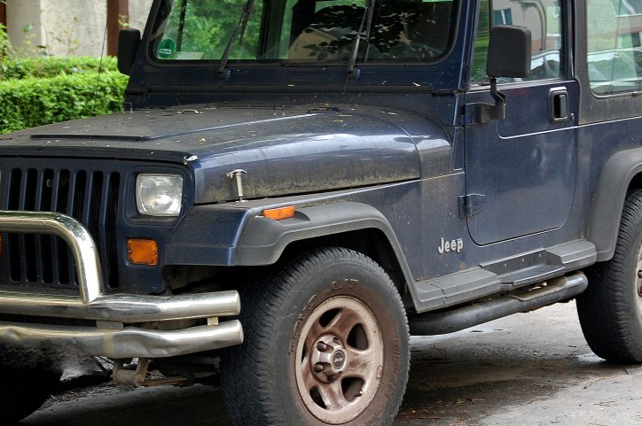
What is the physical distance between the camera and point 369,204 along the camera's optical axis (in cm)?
809

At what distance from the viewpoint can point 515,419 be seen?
9.02 meters

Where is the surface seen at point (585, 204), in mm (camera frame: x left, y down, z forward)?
(-1321, -44, 10049)

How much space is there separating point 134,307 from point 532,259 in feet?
10.3

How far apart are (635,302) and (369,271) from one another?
2.86 metres

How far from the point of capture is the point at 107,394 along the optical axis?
1012cm

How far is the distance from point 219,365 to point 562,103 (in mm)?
2964

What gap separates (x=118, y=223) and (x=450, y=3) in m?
2.38

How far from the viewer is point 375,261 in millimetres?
8162

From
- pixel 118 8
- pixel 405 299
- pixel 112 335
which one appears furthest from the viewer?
pixel 118 8

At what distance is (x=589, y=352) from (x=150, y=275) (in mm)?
4525

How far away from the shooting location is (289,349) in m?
7.39

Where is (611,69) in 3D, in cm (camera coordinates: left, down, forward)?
(-150, -74, 1041)

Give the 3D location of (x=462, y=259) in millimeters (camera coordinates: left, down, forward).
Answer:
(-626, 204, 8902)

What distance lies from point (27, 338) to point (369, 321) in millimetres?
1446

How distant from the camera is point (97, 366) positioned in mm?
7673

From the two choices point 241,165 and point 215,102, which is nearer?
point 241,165

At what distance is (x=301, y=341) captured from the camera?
7507 millimetres

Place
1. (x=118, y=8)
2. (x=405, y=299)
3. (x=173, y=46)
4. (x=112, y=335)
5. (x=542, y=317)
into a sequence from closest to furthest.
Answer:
1. (x=112, y=335)
2. (x=405, y=299)
3. (x=173, y=46)
4. (x=542, y=317)
5. (x=118, y=8)

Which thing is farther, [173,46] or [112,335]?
[173,46]

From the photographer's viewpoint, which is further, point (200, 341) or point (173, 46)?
point (173, 46)

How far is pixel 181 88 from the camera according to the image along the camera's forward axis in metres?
9.78

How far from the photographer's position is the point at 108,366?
8567 mm
